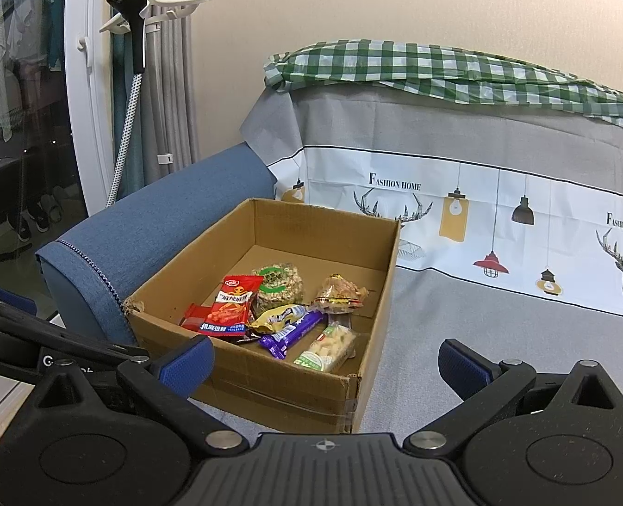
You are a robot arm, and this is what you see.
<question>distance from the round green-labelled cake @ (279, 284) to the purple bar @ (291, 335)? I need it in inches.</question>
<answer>4.3 inches</answer>
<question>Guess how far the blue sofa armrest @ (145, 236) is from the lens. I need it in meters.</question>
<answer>0.467 meters</answer>
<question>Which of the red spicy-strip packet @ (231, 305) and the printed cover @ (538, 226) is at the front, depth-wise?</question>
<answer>the red spicy-strip packet</answer>
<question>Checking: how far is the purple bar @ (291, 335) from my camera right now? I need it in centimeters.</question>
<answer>43.7 centimeters</answer>
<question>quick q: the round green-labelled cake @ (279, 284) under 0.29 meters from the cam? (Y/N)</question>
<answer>N</answer>
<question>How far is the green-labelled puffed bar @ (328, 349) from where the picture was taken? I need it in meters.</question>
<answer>0.402 meters</answer>
